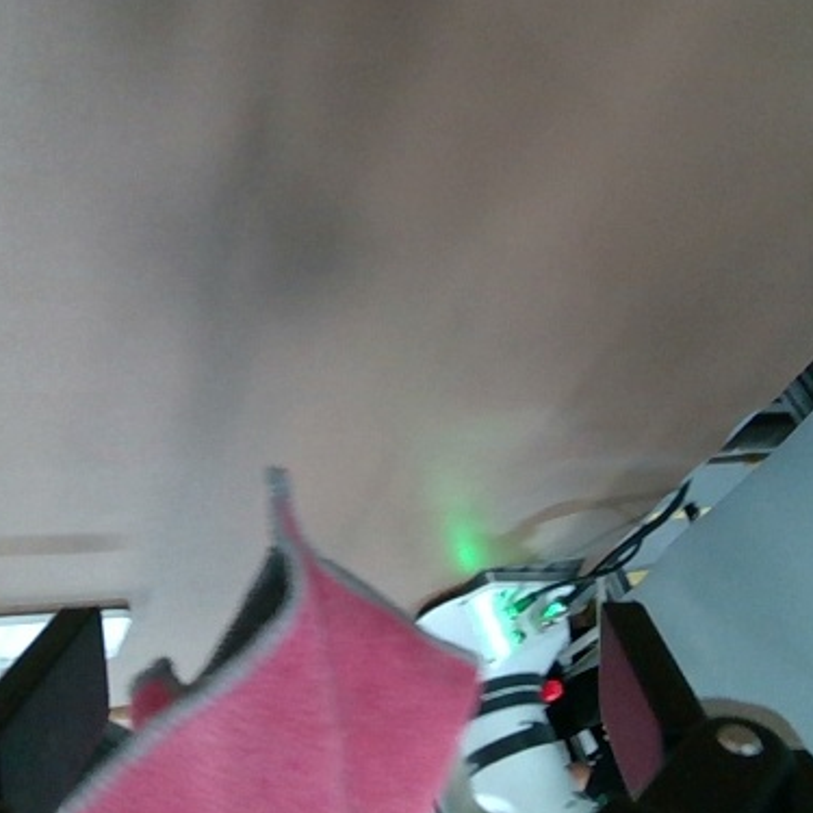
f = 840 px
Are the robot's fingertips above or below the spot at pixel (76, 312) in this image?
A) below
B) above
A
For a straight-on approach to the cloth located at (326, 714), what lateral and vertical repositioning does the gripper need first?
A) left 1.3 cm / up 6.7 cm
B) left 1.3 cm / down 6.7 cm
B
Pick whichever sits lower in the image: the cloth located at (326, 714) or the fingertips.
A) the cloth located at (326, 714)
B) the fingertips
A
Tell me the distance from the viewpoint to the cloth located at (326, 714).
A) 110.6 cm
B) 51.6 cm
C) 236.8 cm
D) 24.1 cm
D
